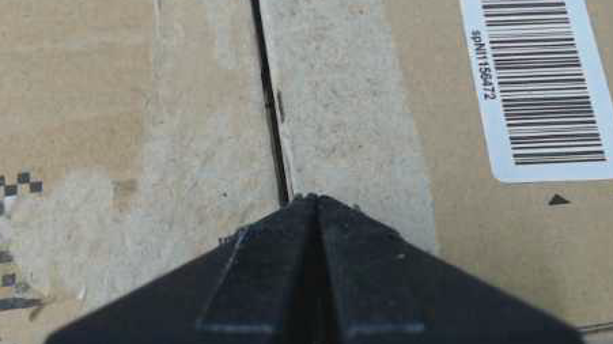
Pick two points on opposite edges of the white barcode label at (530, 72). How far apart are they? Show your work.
True span ≈ 2.7 cm
Edge pixels: (475, 83), (599, 59)
Apparent span = √((599 − 475)² + (83 − 59)²) = 126 px
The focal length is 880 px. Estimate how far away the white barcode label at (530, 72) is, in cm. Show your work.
Distance from the camera = focal length × true span ÷ apparent span = 880 × 2.7 ÷ 126 = 18.9 cm
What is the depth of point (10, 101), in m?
0.174
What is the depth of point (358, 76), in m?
0.177
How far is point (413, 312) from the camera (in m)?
0.102
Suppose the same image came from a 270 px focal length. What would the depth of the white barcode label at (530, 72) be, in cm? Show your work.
Distance from the camera = focal length × true span ÷ apparent span = 270 × 2.7 ÷ 126 = 5.8 cm
